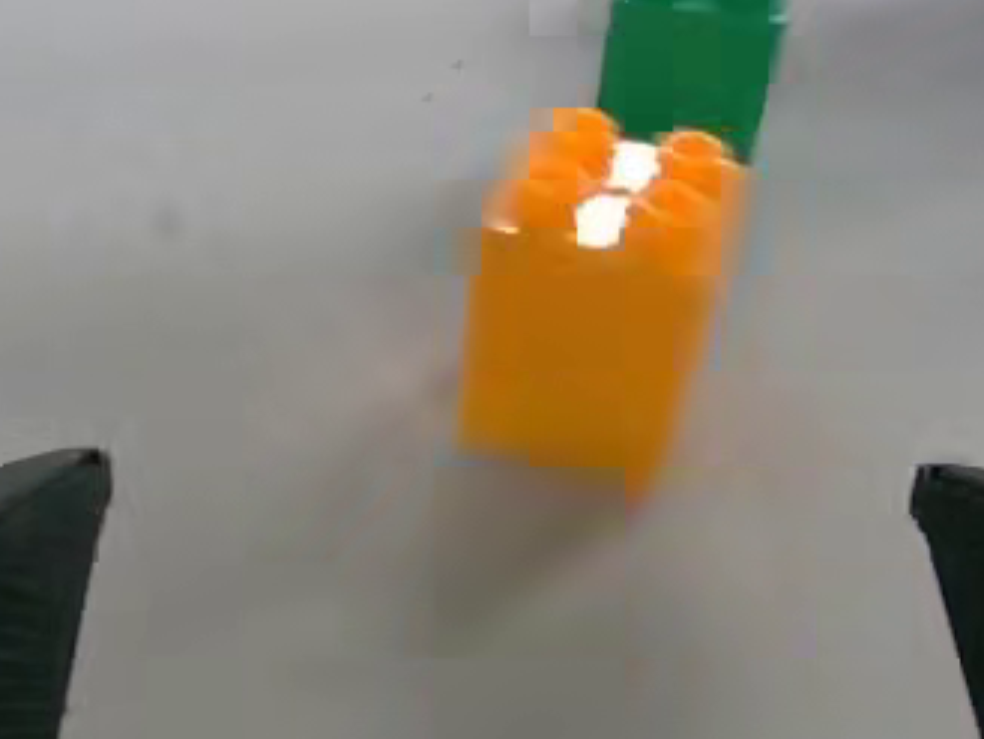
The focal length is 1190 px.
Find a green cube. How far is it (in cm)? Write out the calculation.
Location: (695, 28)
Opposite edges: (612, 19), (776, 54)
Size in pixels = sqrt((776 - 612)**2 + (54 - 19)**2) = 168 px
True size ~ 3.2 cm
Depth = focal length * true size / size in pixels = 1190 * 3.2 / 168 = 22.7 cm
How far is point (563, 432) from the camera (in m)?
0.17
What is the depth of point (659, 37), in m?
0.23
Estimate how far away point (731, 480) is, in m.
0.17
